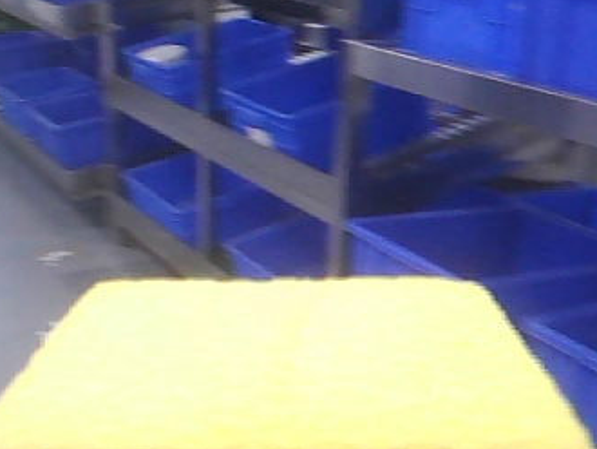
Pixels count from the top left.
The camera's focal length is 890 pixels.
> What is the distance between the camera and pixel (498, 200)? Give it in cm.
Maybe 186.7 centimetres.
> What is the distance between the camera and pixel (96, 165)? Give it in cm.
Maybe 288.4 centimetres.
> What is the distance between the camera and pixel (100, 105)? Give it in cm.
Maybe 321.2 centimetres.
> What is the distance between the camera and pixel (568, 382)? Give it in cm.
Maybe 120.1 centimetres.
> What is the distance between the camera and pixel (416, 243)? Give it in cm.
Maybe 170.3 centimetres.
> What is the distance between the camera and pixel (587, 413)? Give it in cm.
Maybe 119.6 centimetres.
